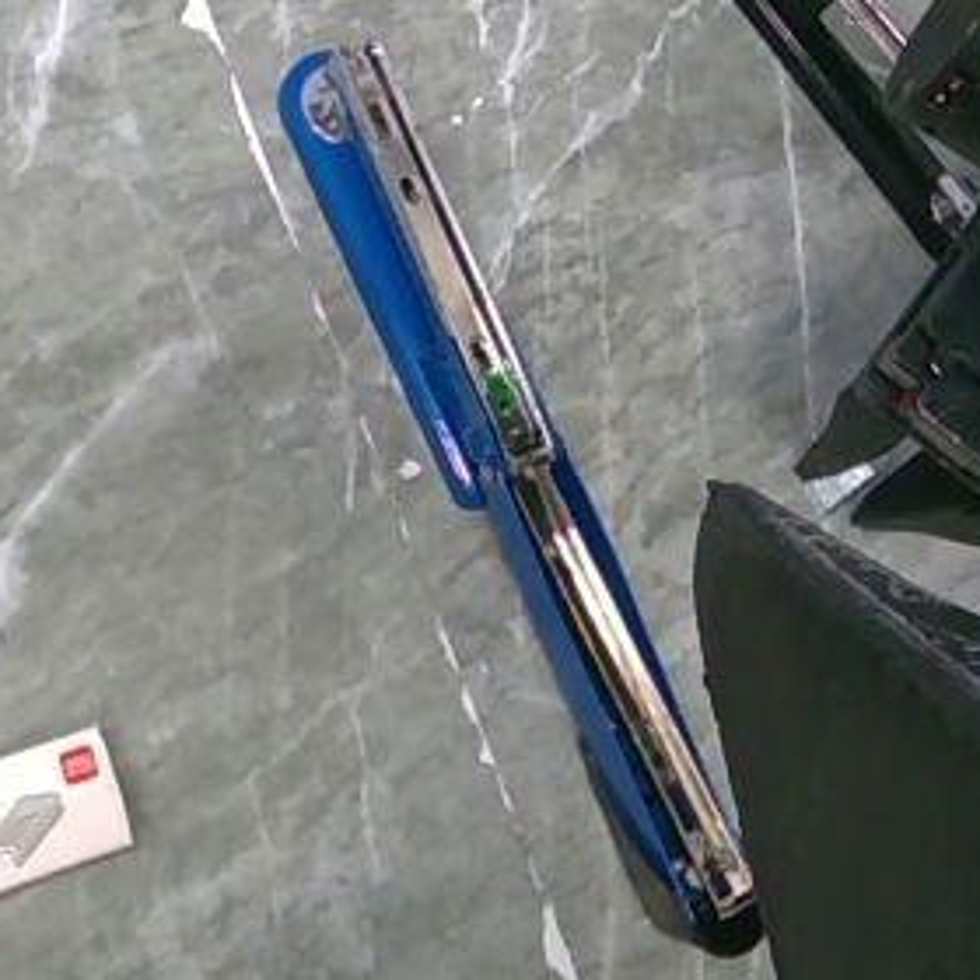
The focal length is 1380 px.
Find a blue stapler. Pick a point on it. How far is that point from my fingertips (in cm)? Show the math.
Where the fingertips would meet: pixel (301, 508), depth ~ 14.9 cm
Blue stapler: pixel (505, 460), depth ~ 39.0 cm
Ahead = object depth - fingertip depth = 39.0 - 14.9 = 24.1 cm
Right of the fingertips ~ 4.8 cm
Down from the fingertips ~ 1.5 cm
Straight-line distance = sqrt(ahead**2 + right**2 + down**2) = sqrt(24.1**2 + 4.8**2 + 1.5**2) = 24.6 cm
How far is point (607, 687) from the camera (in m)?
0.377
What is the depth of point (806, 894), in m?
0.112
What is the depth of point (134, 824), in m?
0.358
